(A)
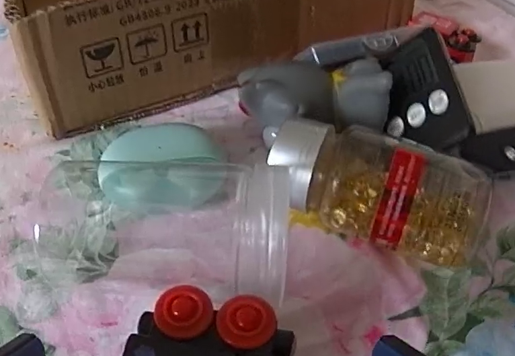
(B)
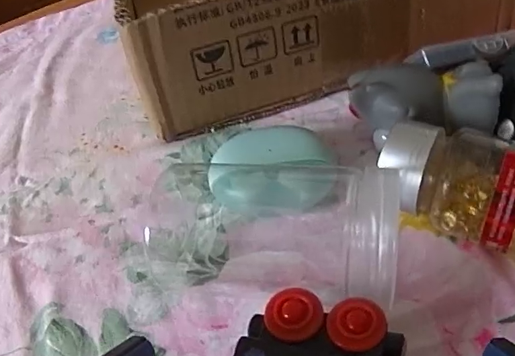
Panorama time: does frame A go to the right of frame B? yes
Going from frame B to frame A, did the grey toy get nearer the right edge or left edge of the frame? left edge
